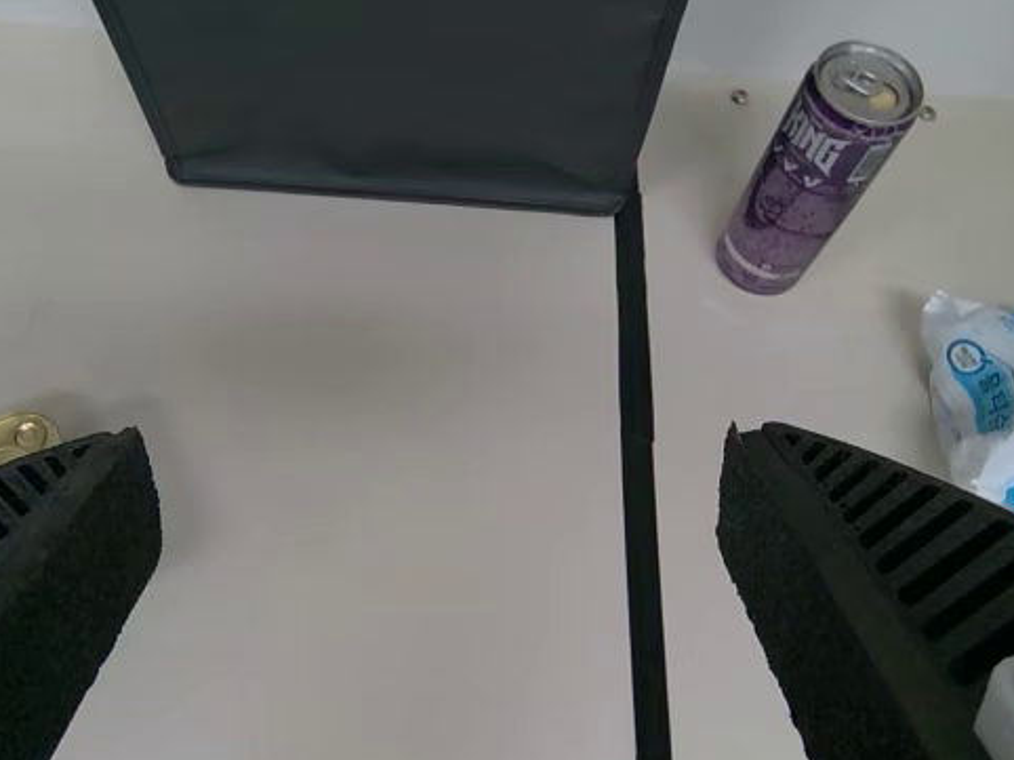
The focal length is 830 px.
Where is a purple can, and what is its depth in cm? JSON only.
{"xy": [855, 108], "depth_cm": 39.5}
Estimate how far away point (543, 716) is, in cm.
41.0
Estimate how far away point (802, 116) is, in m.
0.41
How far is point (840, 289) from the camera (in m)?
0.53
